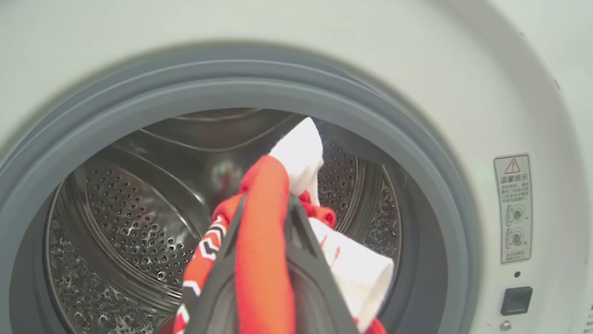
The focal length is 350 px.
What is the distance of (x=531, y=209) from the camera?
8.96 inches

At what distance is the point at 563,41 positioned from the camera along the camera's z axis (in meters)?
0.181

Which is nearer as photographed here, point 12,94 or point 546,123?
point 12,94

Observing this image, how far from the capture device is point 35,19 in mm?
125

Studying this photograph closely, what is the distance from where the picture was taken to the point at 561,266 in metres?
0.233

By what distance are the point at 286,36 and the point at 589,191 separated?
0.197 metres

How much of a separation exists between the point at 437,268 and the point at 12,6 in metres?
0.248

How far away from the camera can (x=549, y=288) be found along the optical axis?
240 millimetres

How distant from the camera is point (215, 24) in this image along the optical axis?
145 mm

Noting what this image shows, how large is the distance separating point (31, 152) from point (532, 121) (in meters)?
0.252

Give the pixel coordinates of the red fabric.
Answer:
(264, 263)

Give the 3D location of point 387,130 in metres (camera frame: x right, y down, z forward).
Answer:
(0.045, -0.019, 0.181)

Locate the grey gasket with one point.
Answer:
[450,192]

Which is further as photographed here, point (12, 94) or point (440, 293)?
point (440, 293)

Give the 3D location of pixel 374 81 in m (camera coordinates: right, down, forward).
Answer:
(0.038, -0.042, 0.175)

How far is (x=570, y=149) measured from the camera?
0.204 meters

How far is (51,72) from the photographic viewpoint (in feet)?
0.435

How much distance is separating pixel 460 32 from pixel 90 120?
179 millimetres
